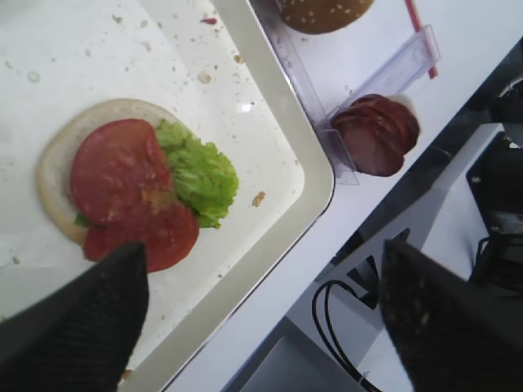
I need to center on the red tomato slice located at <120, 162>. Shift left or right?
=> Left
Is the white tray located at <73, 55> at a distance of less than 80 millimetres from the tips of the gripper fingers?
=> No
For the gripper to line up with the red tomato slice located at <120, 162>, what vertical move in the gripper frame is needed?
=> Up by 3 millimetres
Tell me how much farther the gripper must advance to line up with the red tomato slice located at <120, 162>.
=> Roughly 89 millimetres
